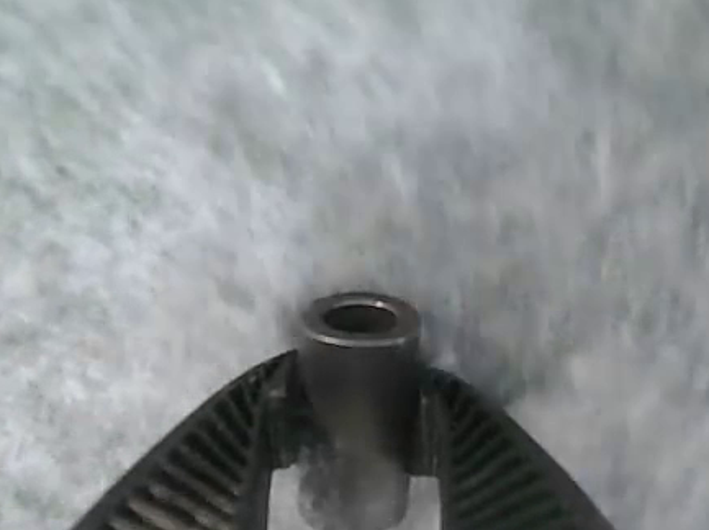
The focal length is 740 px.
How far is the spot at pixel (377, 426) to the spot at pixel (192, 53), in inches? Approximately 2.4 in.
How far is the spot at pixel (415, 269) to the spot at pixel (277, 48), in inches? Approximately 1.6 in.
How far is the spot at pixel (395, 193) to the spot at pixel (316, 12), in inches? Approximately 1.2 in.
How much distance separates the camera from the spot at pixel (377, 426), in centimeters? Maybe 11.1 cm.
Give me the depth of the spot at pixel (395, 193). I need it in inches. 4.6 in from the camera.
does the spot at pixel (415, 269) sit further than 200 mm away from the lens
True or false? False
